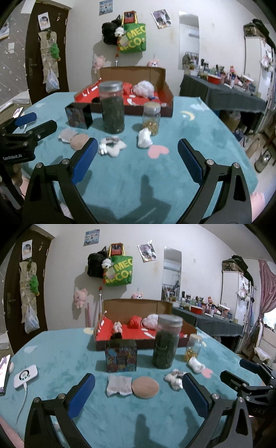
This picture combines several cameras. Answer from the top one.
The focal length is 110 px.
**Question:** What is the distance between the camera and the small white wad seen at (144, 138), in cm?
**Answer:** Roughly 22.2 cm

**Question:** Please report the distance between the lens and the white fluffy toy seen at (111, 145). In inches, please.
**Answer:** Roughly 8.4 in

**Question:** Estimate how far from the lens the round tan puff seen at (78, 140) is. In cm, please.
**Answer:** Roughly 21.6 cm

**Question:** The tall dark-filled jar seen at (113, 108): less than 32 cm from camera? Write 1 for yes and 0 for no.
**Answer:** 1

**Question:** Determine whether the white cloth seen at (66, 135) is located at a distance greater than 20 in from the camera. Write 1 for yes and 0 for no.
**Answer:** 0

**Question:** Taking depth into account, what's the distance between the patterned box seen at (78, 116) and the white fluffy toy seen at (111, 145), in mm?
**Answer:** Roughly 125 mm

